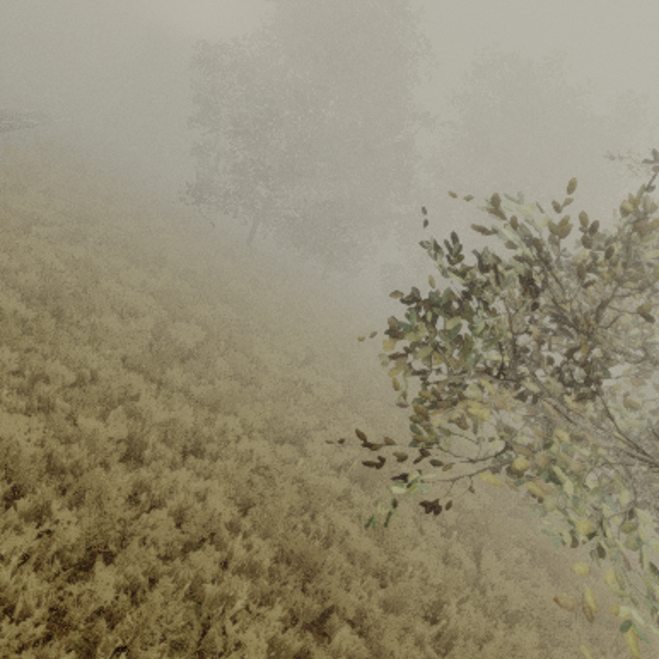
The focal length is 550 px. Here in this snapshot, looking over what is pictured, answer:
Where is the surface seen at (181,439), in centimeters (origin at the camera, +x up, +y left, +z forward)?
(-162, 220, 795)

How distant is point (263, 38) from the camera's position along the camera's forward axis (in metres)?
31.6

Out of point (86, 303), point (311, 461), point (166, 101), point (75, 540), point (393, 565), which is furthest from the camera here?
point (166, 101)

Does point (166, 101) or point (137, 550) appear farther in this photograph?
point (166, 101)

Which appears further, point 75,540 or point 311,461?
point 311,461

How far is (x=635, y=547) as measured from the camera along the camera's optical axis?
5.10 m

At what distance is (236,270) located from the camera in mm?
24194

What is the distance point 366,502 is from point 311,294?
2064 centimetres

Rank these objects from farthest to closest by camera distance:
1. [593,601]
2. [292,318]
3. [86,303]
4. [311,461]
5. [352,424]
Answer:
[292,318] > [352,424] > [86,303] > [311,461] > [593,601]

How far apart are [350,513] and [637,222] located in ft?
18.8

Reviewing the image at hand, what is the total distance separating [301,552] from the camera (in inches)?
274

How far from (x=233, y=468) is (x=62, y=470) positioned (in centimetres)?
220

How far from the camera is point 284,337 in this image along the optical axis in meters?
15.7

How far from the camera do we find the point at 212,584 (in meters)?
6.02

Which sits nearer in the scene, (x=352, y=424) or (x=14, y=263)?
(x=14, y=263)

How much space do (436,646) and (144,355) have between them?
21.3 ft

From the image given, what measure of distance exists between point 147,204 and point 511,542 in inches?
1028

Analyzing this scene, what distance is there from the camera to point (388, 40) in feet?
88.4

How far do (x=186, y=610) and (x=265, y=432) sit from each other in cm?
471

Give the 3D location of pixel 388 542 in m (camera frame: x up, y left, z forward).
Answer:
(-3.09, -0.83, 8.19)

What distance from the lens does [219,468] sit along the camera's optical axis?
7396 mm

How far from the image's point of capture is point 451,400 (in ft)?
20.3
